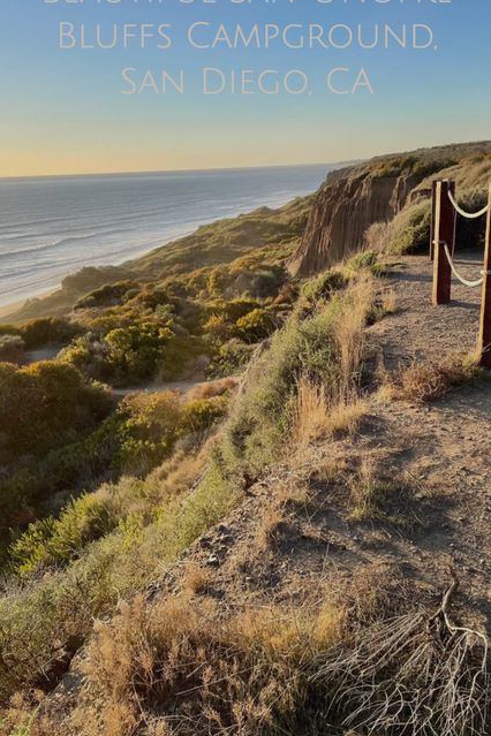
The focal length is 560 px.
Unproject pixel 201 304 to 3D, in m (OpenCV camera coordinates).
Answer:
(-1.89, -2.71, 23.67)

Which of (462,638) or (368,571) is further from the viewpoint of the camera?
(368,571)

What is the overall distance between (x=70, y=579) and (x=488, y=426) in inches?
140

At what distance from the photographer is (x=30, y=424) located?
12.4 metres

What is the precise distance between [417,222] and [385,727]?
12.8 meters

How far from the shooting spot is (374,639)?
2.59 meters

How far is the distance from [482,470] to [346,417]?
125 cm

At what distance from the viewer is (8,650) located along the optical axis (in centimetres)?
375

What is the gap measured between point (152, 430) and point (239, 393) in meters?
4.21

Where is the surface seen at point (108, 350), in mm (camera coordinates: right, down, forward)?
(-4213, -538, 17141)

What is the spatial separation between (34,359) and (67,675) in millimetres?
16613

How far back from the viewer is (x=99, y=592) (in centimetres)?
414

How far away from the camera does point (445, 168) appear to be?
28.7m

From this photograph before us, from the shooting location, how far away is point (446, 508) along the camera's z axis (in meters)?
3.61

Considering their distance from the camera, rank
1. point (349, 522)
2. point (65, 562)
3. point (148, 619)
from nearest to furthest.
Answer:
point (148, 619), point (349, 522), point (65, 562)

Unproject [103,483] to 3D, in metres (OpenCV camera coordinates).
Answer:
(-2.39, 1.93, 9.37)

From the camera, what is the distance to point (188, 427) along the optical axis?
34.7ft

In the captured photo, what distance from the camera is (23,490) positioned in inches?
392

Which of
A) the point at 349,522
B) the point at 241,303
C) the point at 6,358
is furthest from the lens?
the point at 241,303

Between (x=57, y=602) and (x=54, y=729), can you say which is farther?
(x=57, y=602)

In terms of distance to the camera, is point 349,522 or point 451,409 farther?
point 451,409

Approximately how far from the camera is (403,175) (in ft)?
95.4

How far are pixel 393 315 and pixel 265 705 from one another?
20.5 feet
